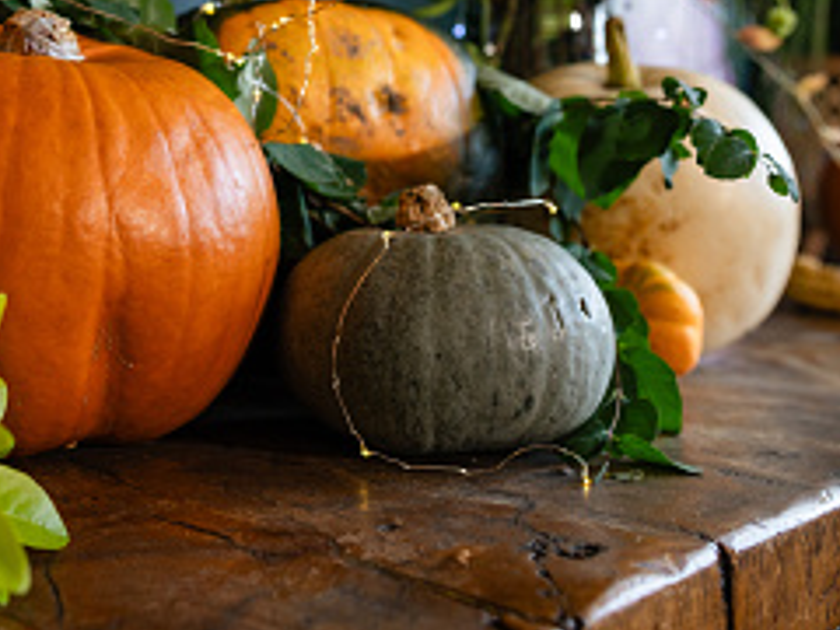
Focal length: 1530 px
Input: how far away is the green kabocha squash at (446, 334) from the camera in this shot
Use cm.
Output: about 67.3 centimeters
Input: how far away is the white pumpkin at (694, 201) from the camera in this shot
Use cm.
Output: about 99.5 centimeters
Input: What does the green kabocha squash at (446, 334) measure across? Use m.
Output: about 0.148 meters
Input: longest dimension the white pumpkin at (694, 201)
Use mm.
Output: about 218 millimeters
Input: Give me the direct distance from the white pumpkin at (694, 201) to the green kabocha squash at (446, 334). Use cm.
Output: about 38.9 centimeters
